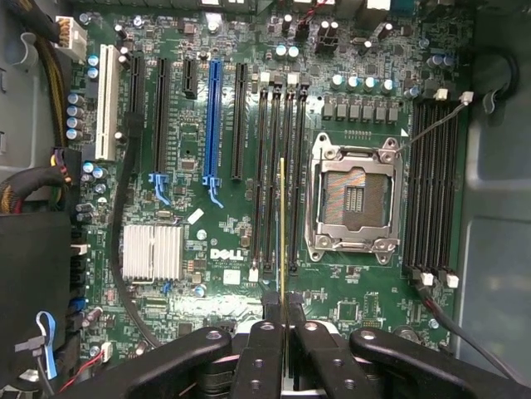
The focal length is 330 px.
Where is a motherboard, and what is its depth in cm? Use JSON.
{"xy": [270, 154], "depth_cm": 26.1}
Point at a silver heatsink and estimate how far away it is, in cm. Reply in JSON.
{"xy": [152, 247], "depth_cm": 25.5}
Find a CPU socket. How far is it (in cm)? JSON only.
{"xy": [354, 182], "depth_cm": 26.2}
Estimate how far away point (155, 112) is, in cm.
25.5
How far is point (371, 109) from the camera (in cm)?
25.9
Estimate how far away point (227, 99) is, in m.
0.260
